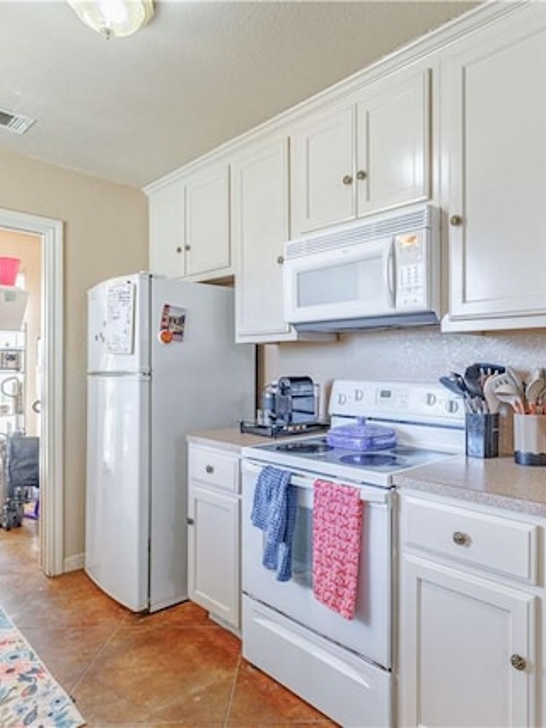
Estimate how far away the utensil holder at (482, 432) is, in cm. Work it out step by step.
Edge pixels: (482, 412), (482, 458)
Actual size ≈ 16.5 cm
Size in the image = 458 - 412 = 46 px
Focal length ≈ 500 px
Distance = focal length · actual size / size in the image = 500 · 16.5 / 46 = 179.3 cm
